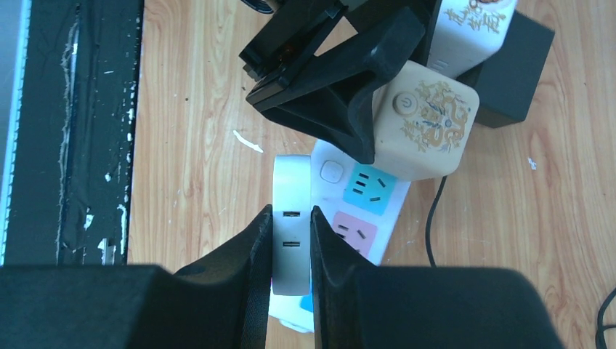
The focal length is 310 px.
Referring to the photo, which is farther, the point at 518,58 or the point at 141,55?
the point at 141,55

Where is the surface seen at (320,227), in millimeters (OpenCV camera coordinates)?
(6, 20, 111)

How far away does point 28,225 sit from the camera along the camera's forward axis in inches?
11.52

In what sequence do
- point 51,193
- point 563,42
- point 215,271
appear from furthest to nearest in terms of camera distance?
point 51,193 → point 563,42 → point 215,271

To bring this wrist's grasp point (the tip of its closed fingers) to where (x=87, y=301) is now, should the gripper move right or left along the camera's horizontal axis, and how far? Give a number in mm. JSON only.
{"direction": "left", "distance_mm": 16}

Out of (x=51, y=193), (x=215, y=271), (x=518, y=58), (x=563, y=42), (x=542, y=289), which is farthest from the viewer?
(x=51, y=193)

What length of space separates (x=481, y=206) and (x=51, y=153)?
39.7 centimetres

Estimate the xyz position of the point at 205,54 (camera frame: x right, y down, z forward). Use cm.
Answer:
(-9.6, -11.4, 30.0)

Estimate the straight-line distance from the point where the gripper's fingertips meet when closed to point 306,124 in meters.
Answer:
0.06

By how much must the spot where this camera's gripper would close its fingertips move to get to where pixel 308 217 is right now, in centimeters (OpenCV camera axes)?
(0.7, -0.1, -2.0)

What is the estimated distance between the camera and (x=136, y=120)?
0.979 feet

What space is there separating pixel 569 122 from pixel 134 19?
413mm

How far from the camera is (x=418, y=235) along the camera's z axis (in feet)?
0.85

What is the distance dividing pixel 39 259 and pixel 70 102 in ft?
0.50

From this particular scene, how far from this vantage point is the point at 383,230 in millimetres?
205

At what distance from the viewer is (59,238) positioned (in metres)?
0.29

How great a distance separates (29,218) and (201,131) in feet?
0.60

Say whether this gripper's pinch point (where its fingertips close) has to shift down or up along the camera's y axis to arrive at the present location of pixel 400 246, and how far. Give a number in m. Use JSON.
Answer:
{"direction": "down", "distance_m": 0.042}

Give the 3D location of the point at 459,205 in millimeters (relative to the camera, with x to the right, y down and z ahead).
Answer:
(129, 27, 260)

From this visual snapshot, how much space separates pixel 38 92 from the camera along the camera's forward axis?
30.9 centimetres

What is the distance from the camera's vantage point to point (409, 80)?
17.6cm

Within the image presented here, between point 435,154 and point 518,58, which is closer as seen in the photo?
point 435,154

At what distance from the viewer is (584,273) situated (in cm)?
24.4

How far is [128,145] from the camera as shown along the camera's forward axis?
11.68 inches

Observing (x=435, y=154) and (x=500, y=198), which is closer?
(x=435, y=154)

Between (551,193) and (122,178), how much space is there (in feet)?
1.24

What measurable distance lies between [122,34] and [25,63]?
10.5cm
